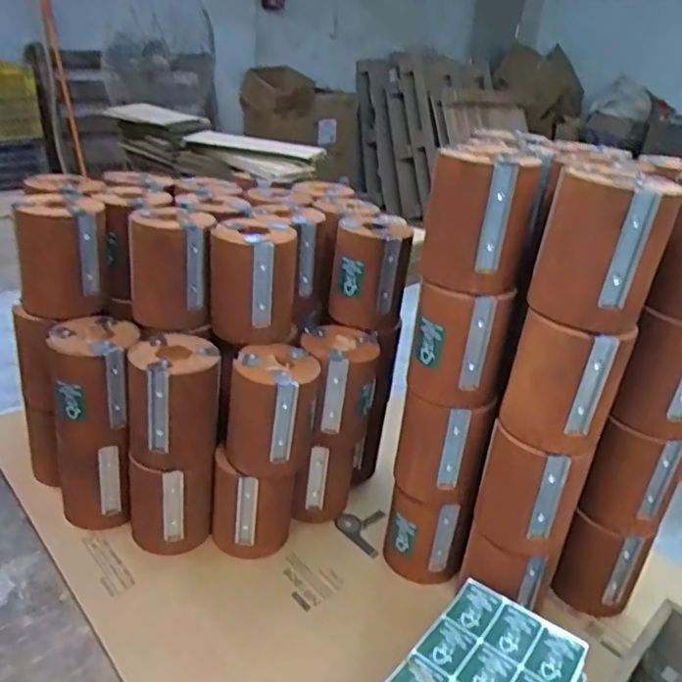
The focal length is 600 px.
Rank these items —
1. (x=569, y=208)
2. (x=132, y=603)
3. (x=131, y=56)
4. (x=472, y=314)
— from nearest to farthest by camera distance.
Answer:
(x=569, y=208), (x=472, y=314), (x=132, y=603), (x=131, y=56)

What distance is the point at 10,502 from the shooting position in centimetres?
63.7

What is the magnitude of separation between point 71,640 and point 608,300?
1.663ft

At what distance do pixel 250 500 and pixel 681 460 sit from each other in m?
0.379

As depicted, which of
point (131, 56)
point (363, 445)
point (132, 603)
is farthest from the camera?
point (131, 56)

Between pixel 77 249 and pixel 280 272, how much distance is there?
7.63 inches

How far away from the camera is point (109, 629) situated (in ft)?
1.689

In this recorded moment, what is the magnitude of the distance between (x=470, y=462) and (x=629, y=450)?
0.133 metres

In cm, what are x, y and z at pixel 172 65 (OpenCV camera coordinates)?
(-72.6, -119.1, 259.5)

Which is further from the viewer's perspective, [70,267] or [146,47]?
[146,47]

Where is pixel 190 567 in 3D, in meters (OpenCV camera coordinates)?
(-0.144, 0.217, 0.575)

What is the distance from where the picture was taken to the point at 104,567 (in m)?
0.558

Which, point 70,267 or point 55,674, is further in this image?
point 70,267

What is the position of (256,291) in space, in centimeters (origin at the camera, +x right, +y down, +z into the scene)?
(-7.7, -4.5, 54.5)

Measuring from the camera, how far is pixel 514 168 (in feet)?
1.426

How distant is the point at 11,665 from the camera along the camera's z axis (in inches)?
18.95

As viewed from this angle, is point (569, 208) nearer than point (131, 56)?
Yes

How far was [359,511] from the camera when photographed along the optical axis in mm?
667

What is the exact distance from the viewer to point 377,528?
25.22 inches

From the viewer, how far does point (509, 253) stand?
46.5cm

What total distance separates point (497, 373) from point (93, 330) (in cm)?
36.7

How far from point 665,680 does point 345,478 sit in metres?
0.333

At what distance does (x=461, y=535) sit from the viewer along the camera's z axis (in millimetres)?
567
